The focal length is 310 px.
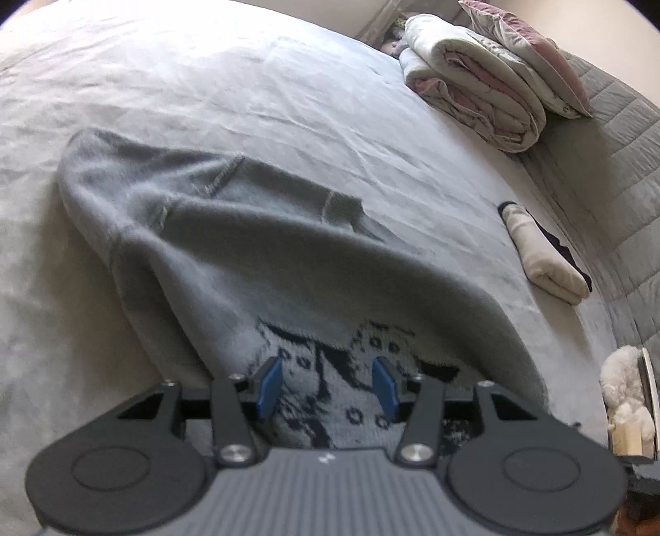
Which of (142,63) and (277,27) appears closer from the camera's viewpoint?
(142,63)

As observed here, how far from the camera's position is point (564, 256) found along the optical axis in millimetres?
456

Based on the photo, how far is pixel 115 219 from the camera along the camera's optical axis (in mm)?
142

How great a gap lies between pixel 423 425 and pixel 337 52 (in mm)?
938

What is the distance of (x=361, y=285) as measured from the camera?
0.688 ft

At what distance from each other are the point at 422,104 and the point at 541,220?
1.425 ft

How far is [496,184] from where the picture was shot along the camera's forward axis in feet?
1.882

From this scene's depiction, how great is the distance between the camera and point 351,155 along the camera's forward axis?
0.350 metres

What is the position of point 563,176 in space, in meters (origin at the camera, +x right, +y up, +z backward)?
(0.781, 0.374, -0.736)

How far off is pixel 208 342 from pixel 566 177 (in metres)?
1.100

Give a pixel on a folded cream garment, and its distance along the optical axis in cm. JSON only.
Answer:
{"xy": [545, 264], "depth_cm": 38.6}

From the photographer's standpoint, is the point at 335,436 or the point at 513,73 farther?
the point at 513,73

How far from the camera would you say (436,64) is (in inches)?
26.25

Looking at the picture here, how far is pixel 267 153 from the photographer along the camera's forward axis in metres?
0.279

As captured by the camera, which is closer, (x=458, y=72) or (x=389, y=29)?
(x=458, y=72)

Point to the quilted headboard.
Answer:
[611, 173]

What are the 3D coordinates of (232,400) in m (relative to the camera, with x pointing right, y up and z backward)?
(-0.027, -0.032, -0.082)

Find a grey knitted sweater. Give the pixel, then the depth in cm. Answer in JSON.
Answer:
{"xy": [289, 256], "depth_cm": 20.3}

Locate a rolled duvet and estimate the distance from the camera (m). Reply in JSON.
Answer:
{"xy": [474, 91], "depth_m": 0.710}

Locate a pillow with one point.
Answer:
(532, 54)

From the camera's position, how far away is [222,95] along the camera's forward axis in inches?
12.50

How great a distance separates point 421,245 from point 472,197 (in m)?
0.237
